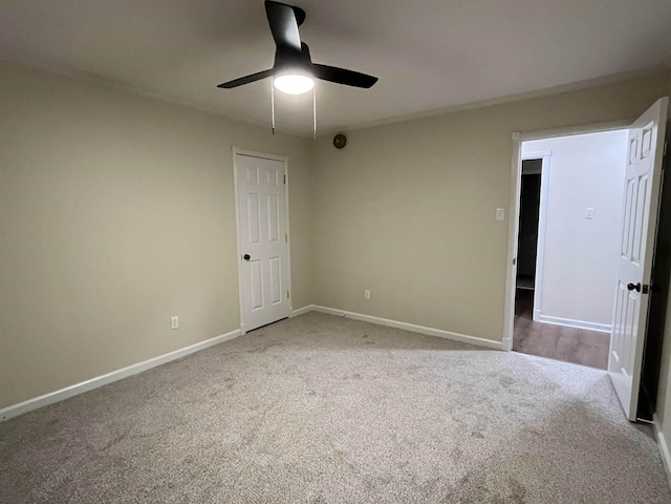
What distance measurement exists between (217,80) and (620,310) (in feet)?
11.6

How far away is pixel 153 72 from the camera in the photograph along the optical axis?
254cm

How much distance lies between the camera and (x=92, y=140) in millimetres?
2646

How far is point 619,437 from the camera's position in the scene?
82.1 inches

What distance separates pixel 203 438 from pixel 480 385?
203cm

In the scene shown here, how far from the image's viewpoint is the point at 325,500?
165 centimetres

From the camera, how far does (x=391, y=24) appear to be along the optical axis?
1.91 meters

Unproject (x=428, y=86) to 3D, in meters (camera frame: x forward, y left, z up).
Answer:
(2.85, -0.76, 1.35)

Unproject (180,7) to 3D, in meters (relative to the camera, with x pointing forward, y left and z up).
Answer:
(1.74, 0.77, 1.22)

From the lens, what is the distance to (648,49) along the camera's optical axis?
7.25 ft

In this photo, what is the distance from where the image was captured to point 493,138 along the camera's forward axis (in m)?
3.29

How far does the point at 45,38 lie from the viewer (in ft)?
6.63

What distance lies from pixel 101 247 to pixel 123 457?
5.11 ft

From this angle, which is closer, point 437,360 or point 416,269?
point 437,360

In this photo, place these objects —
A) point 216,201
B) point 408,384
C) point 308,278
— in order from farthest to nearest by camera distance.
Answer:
1. point 308,278
2. point 216,201
3. point 408,384

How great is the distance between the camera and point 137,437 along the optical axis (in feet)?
6.97

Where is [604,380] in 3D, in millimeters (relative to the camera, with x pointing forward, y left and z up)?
(2799, -2162, -1033)

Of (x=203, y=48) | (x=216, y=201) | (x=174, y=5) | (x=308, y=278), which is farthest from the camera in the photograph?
(x=308, y=278)

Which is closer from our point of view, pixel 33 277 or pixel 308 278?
pixel 33 277

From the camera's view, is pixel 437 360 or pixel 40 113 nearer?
pixel 40 113

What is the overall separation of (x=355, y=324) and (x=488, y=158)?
233cm

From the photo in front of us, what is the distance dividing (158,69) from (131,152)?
0.75m

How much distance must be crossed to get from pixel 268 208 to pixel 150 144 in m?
1.45
